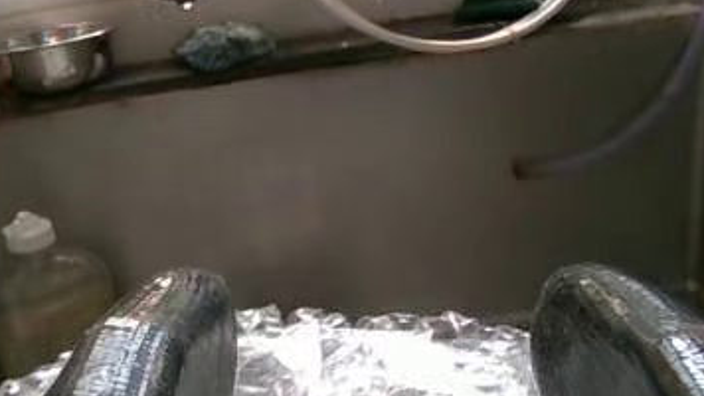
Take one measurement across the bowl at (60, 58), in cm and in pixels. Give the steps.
True size ≈ 6.6 cm
Edges: (7, 66), (108, 51)
Size in the image = √((108 - 7)² + (66 - 51)²) = 102 px
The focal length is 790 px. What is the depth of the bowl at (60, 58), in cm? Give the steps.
Depth = focal length · true size / size in the image = 790 · 6.6 / 102 = 51.1 cm
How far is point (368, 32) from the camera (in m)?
0.503
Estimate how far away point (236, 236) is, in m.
0.570
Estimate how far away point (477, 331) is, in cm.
13.6
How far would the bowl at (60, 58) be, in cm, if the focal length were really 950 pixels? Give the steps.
Depth = focal length · true size / size in the image = 950 · 6.6 / 102 = 61.5 cm
